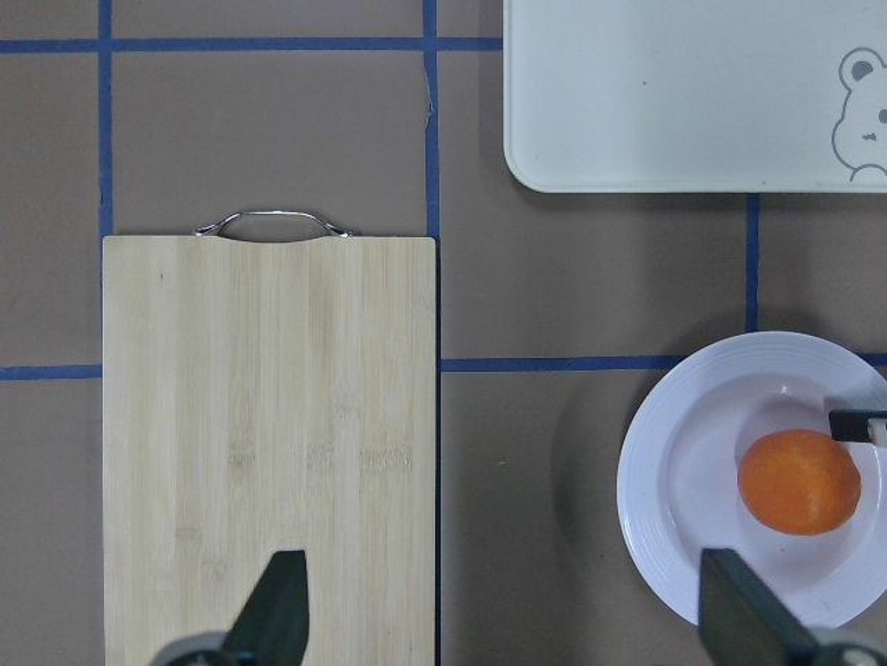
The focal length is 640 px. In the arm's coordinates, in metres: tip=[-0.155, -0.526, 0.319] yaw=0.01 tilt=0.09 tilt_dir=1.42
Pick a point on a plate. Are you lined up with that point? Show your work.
Plate: at (753, 385)
Where the gripper would land: (458, 405)
Offset right in the image ~ 0.214 m
Offset up in the image ~ 0.015 m
Image right, in the arm's axes = (cos(yaw), sin(yaw)) = (cos(0.01), sin(0.01)) = (1.000, 0.010)
Image up, in the arm's axes = (-sin(yaw), cos(yaw)) = (-0.010, 1.000)
Move = offset right * image right + offset up * image up = 0.214 * (1.000, 0.010) + 0.015 * (-0.010, 1.000) = (0.214, 0.017) m
New position = tip + move = (-0.155, -0.526) + (0.214, 0.017) = (0.059, -0.509) m
Distance to move = sqrt(0.214**2 + 0.017**2) = 0.215 m
Lined up (within 0.02 m)? 0.215 >= 0.02, so no
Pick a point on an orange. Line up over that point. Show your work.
Orange: at (798, 477)
Where the gripper would land: (458, 405)
Offset right in the image ~ 0.222 m
Offset up in the image ~ -0.042 m
Image right, in the arm's axes = (cos(yaw), sin(yaw)) = (cos(0.01), sin(0.01)) = (1.000, 0.010)
Image up, in the arm's axes = (-sin(yaw), cos(yaw)) = (-0.010, 1.000)
Move = offset right * image right + offset up * image up = 0.222 * (1.000, 0.010) + (-0.042) * (-0.010, 1.000) = (0.222, -0.040) m
New position = tip + move = (-0.155, -0.526) + (0.222, -0.040) = (0.067, -0.566) m
Distance to move = sqrt(0.222**2 + (-0.040)**2) = 0.226 m
Lined up before the move (within 0.02 m)? 0.226 >= 0.02, so no
